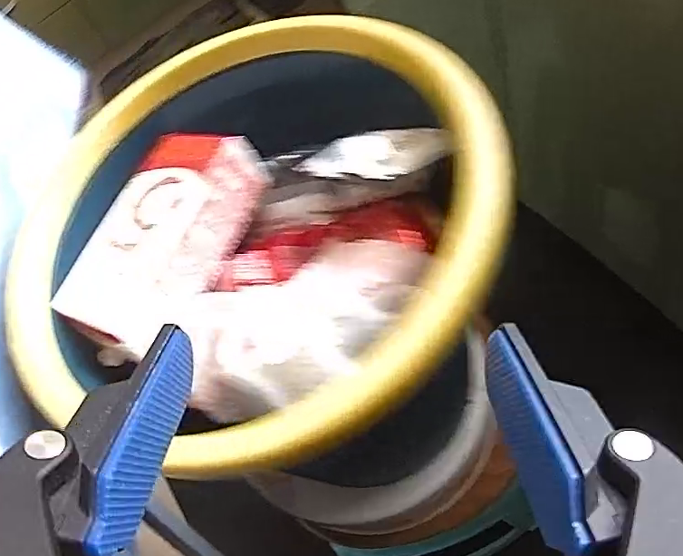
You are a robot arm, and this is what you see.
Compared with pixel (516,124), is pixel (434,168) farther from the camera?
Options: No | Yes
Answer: No
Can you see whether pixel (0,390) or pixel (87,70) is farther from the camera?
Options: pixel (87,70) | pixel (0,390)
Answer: pixel (87,70)
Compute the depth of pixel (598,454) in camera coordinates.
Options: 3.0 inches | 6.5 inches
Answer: 3.0 inches
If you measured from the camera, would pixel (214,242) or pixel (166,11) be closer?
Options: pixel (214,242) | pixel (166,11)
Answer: pixel (214,242)
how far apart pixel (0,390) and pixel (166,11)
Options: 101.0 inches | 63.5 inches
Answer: 63.5 inches
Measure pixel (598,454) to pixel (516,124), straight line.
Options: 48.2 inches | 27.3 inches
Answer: 27.3 inches
